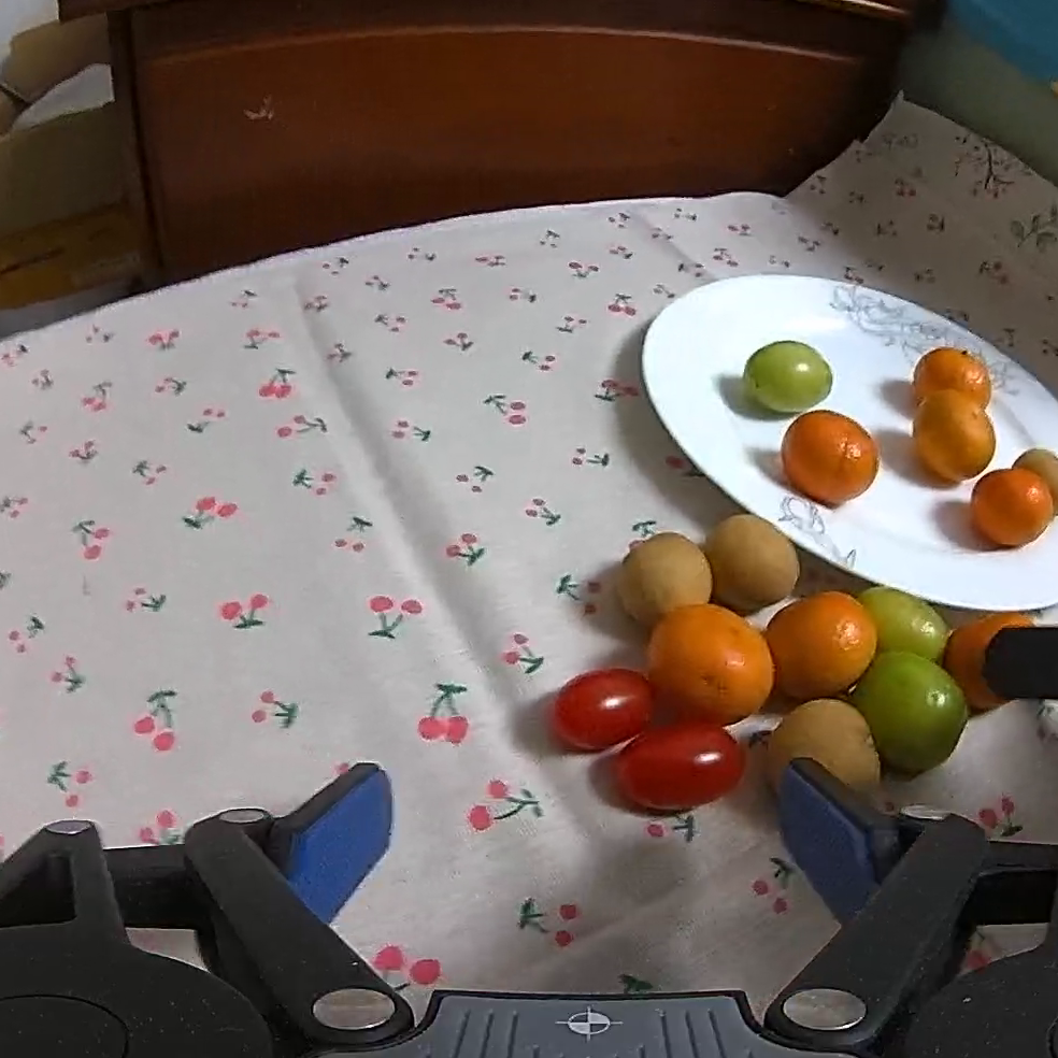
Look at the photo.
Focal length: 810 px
To shift a digital zoom from framing the green fruit at pixel (x=909, y=700) to framing the red cherry tomato at pixel (x=603, y=710), which horizontal direction must the view pan in the image, left or right? left
A cursor meant for the green fruit at pixel (x=909, y=700) was placed on the red cherry tomato at pixel (x=603, y=710) by mistake. Which direction, as seen in this photo, corrects it: right or left? right
Starting from the centre of the picture, which direction leads away from the plate at pixel (x=902, y=534), right or left? left
